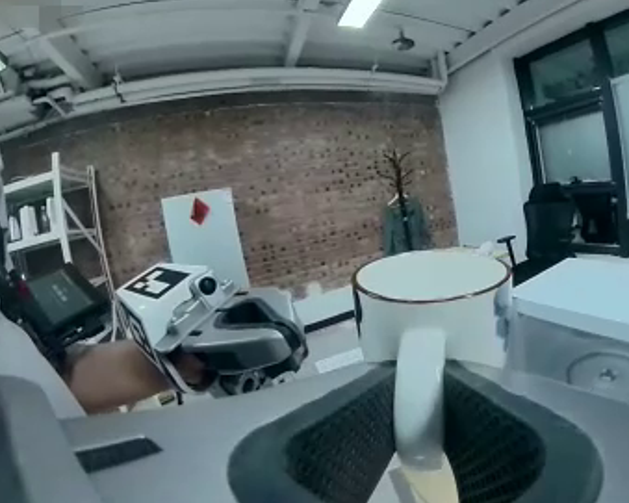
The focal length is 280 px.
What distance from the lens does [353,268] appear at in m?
3.27

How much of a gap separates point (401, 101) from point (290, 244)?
7.336 ft

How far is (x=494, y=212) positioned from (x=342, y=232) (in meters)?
1.81

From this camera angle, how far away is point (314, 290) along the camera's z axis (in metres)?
3.21

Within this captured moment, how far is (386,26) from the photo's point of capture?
2.23 metres

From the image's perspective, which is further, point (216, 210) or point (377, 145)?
point (377, 145)

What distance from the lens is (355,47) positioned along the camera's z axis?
8.609 ft

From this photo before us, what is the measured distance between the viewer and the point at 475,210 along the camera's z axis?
3.06 meters

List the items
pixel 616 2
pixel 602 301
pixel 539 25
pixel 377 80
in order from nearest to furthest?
pixel 602 301, pixel 616 2, pixel 539 25, pixel 377 80

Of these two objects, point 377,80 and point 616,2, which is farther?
point 377,80

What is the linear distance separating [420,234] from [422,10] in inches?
93.14

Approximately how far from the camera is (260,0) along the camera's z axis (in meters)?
1.84

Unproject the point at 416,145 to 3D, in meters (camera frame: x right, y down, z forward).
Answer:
(1.234, -1.360, 3.257)

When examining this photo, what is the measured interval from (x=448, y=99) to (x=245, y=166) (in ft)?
8.59

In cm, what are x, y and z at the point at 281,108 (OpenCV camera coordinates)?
(-42.9, -151.1, 293.8)

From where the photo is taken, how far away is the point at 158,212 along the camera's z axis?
2.82 metres

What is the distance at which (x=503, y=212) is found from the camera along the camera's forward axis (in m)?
2.63

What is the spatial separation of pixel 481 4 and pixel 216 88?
2620 mm

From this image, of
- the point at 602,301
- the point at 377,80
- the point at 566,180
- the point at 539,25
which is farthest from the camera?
the point at 377,80

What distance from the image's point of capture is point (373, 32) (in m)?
2.33

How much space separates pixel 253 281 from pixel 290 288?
1.288ft

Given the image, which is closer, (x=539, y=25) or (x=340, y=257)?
(x=539, y=25)

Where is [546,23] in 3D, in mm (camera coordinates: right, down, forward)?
(1900, -2115, 1455)
